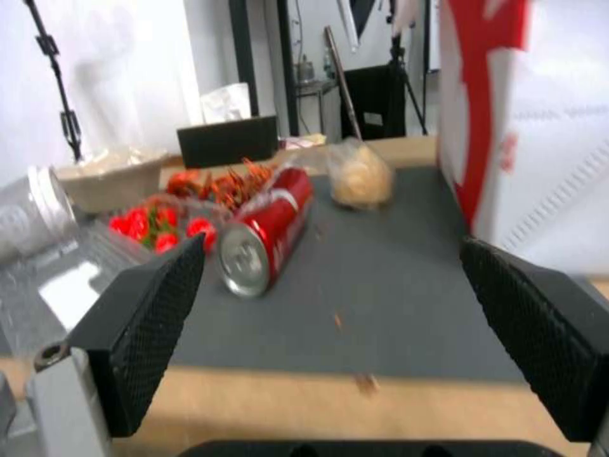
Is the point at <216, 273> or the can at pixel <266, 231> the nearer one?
the can at pixel <266, 231>
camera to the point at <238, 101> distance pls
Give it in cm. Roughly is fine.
~76 cm
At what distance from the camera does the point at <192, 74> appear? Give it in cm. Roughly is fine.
~82 cm
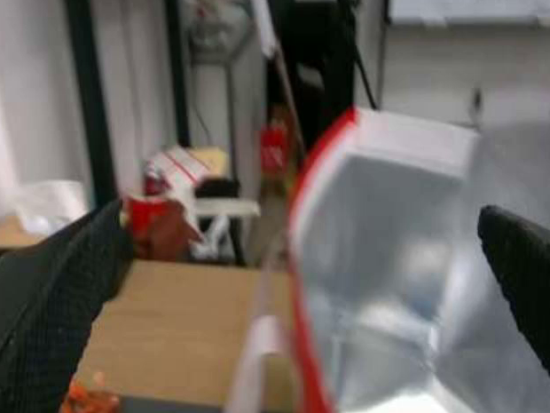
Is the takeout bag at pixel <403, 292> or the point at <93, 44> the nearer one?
the takeout bag at pixel <403, 292>
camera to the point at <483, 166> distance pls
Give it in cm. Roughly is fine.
~35 cm
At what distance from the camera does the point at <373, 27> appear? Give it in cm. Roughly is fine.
~258 cm
